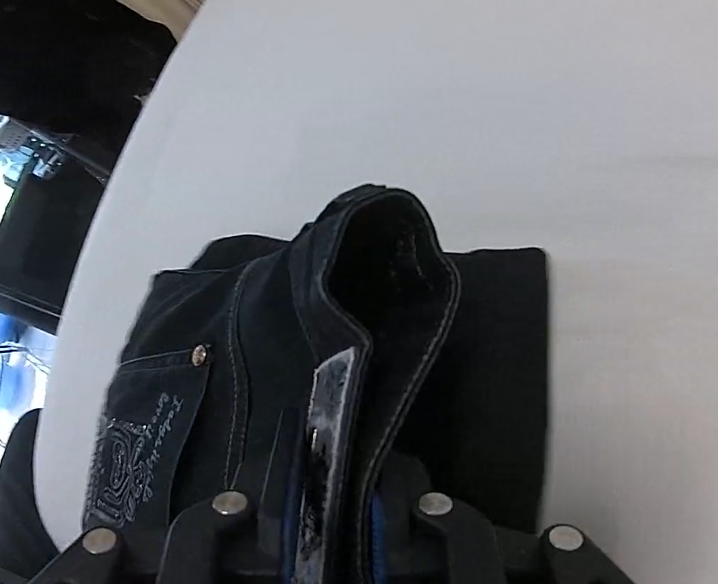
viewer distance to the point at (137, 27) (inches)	42.9
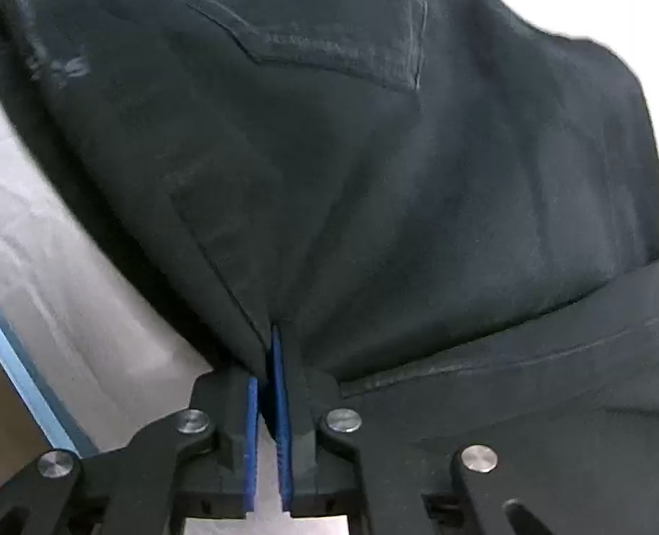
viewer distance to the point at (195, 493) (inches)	2.8
